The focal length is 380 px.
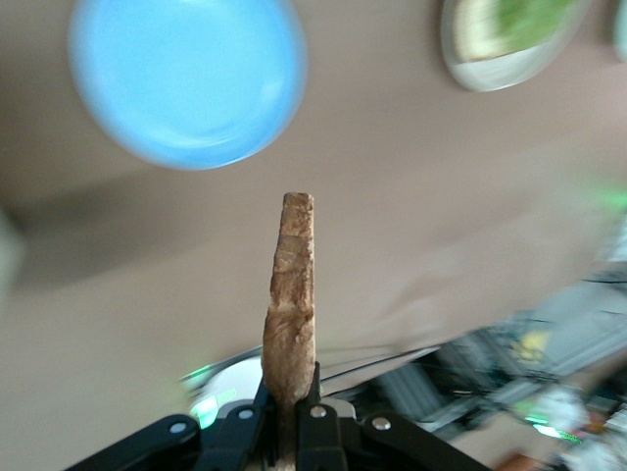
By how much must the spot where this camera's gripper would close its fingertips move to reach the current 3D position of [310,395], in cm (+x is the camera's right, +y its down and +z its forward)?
(0.8, -0.8, -3.3)

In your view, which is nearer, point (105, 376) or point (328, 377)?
point (105, 376)

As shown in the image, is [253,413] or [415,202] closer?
[253,413]

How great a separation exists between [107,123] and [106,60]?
65 millimetres

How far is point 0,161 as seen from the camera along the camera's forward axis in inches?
14.31

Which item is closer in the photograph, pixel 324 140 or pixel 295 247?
pixel 295 247

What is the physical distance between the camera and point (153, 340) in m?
0.560

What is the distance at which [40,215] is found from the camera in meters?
0.404

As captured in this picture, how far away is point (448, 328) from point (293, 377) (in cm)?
81.3

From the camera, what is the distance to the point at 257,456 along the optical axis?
0.344 feet

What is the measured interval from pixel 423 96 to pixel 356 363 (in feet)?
1.793

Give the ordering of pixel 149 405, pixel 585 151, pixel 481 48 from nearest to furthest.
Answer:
pixel 481 48 → pixel 149 405 → pixel 585 151

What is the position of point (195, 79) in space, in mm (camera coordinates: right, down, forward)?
(-122, -160, 379)

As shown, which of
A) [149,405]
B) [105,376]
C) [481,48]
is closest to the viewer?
[481,48]

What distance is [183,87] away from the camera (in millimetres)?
379

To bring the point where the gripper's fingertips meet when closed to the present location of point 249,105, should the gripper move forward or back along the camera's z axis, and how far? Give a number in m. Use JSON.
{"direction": "forward", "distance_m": 0.248}

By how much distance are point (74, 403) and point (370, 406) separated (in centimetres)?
70.0

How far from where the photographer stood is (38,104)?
13.77 inches

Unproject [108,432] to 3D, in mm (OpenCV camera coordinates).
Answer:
(-353, 326, 638)

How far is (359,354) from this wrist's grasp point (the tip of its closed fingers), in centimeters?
65.8

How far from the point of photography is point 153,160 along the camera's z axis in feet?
1.366

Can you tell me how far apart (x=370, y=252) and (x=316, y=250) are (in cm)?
10.1

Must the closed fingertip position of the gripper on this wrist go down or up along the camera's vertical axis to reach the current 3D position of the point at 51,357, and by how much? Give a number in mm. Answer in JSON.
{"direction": "down", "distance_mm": 98}

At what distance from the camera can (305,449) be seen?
0.092m

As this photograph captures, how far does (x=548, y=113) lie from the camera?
60.0 cm

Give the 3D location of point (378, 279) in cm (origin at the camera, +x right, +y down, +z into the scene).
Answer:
(11.0, 7.0, 67.4)

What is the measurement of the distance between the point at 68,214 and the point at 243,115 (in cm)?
22.1
